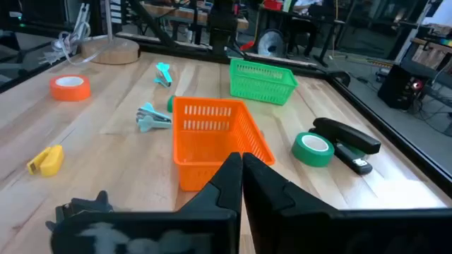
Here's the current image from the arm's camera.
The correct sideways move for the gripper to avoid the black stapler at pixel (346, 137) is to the left.
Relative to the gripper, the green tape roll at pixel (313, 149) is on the right.
